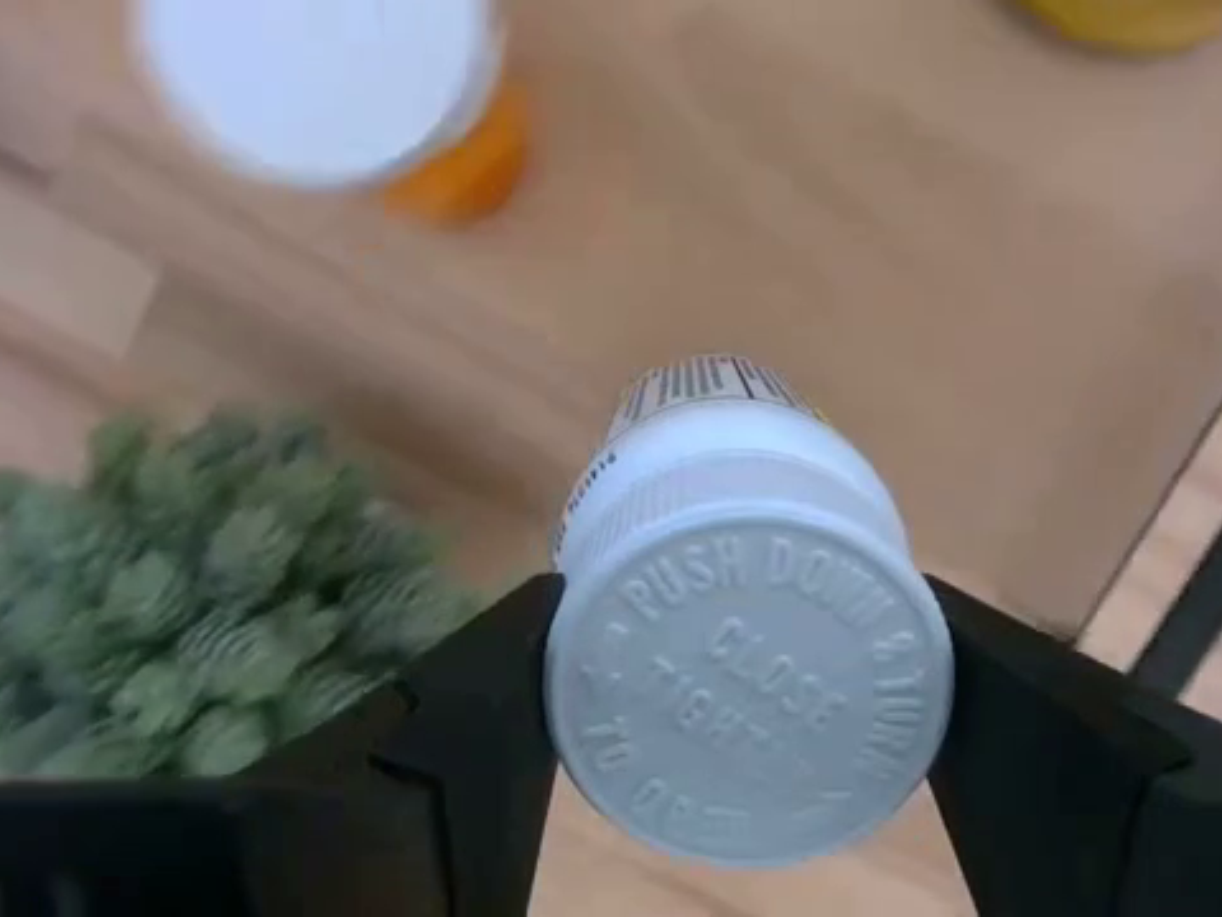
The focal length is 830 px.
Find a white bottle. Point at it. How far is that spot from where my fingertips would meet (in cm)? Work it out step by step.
Where the fingertips would meet: at (742, 605), depth ≈ 10.9 cm
White bottle: at (734, 612), depth ≈ 8.4 cm
Ahead = object depth − fingertip depth = 8.4 − 10.9 = -2.5 cm
Right of the fingertips ≈ -0.3 cm
Down from the fingertips ≈ -0.3 cm
Total distance = √(ahead² + right² + down²) = √((-2.5)² + (-0.3)² + (-0.3)²) = 2.5 cm
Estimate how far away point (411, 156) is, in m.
0.112
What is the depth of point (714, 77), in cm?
17.1
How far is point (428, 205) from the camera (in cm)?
16.2
